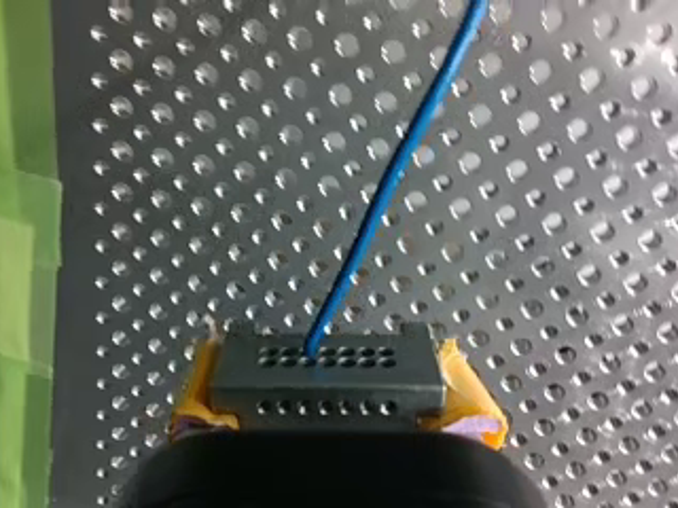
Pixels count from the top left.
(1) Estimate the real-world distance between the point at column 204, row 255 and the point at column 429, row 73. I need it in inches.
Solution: Approximately 5.3 inches.
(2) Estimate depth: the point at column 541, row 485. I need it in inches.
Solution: Approximately 12.9 inches.
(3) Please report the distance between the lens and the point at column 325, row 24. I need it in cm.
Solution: Approximately 27.0 centimetres.
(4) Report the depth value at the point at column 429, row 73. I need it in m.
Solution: Approximately 0.270 metres.
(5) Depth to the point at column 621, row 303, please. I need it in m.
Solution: Approximately 0.291 metres.
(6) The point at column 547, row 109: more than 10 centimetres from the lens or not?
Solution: Yes.
